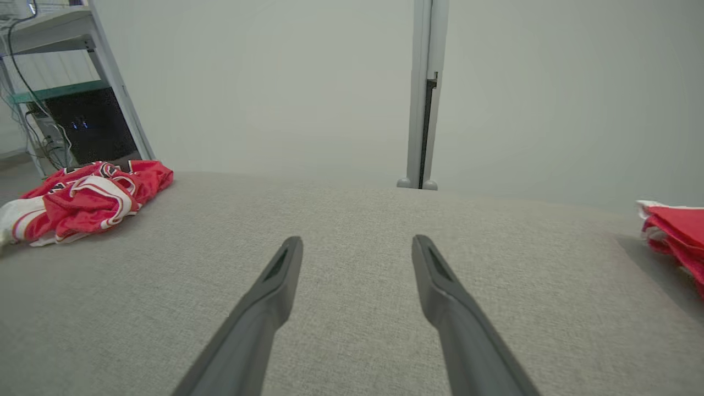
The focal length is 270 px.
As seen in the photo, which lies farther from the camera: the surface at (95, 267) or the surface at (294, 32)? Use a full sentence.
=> Of the surface at (95, 267) and the surface at (294, 32), the one sitting further away is the surface at (294, 32).
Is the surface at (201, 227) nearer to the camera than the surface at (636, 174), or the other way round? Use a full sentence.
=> Of the surface at (636, 174) and the surface at (201, 227), nearest the camera position is the surface at (201, 227).
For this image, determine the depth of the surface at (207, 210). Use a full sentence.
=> Along the camera's viewing axis, the surface at (207, 210) is 37.4 cm out.
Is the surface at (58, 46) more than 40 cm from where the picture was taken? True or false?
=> true
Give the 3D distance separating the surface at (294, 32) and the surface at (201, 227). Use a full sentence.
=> In the real scene, the surface at (294, 32) and the surface at (201, 227) are separated by 57.2 cm, point to point.
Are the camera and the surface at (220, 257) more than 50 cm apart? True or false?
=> false
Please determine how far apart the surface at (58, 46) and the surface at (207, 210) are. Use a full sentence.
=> The distance of the surface at (58, 46) from the surface at (207, 210) is about 132.2 cm.
